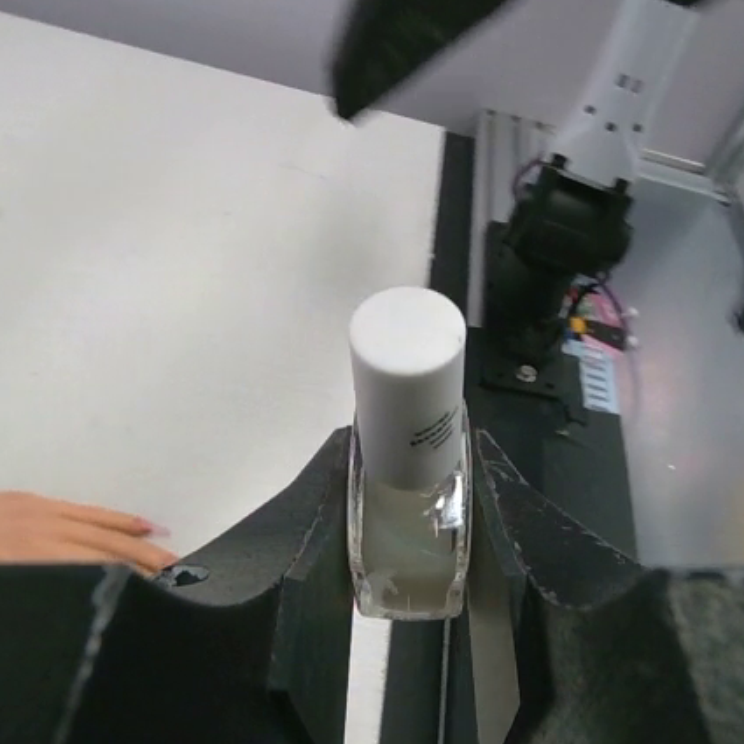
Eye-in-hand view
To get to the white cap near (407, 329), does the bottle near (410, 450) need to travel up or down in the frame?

Up.

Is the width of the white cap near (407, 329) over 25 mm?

No.

